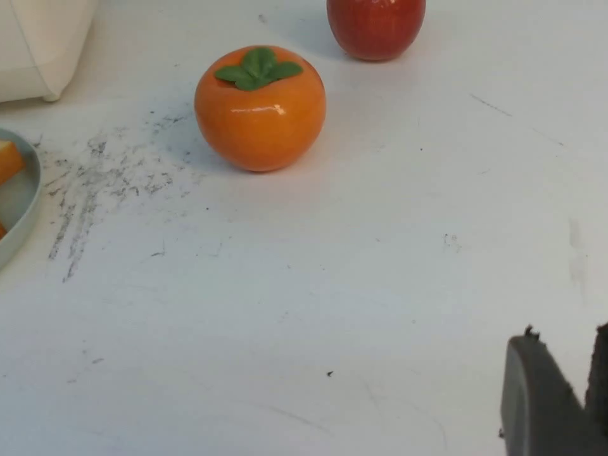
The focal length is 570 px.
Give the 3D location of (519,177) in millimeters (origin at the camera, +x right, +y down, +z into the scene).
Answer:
(136, -32, 356)

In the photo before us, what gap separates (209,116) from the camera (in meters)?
0.352

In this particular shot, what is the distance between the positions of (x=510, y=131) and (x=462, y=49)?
131 mm

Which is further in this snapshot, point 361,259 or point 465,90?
point 465,90

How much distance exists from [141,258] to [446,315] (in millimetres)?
171

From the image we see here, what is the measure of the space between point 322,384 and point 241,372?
38 millimetres

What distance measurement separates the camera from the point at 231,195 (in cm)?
36.7

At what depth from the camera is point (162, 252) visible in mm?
332

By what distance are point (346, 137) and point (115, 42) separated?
10.82 inches

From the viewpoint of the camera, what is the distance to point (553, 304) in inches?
10.96

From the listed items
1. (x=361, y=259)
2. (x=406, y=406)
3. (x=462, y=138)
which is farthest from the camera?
(x=462, y=138)

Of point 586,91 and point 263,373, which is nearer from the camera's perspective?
point 263,373

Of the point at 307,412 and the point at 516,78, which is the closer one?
the point at 307,412

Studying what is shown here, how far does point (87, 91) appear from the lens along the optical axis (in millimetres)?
485

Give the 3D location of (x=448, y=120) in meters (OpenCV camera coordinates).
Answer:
(0.105, -0.078, 0.411)

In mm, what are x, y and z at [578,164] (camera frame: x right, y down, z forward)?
(176, -41, 360)

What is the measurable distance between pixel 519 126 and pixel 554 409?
0.350 metres

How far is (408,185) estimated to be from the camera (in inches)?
14.16

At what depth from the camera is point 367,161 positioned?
1.251ft

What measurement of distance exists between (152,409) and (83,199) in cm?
17.1

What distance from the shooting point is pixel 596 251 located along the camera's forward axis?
302 millimetres

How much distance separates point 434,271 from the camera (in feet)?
0.992

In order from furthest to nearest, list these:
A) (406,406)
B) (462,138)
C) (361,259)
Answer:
(462,138), (361,259), (406,406)
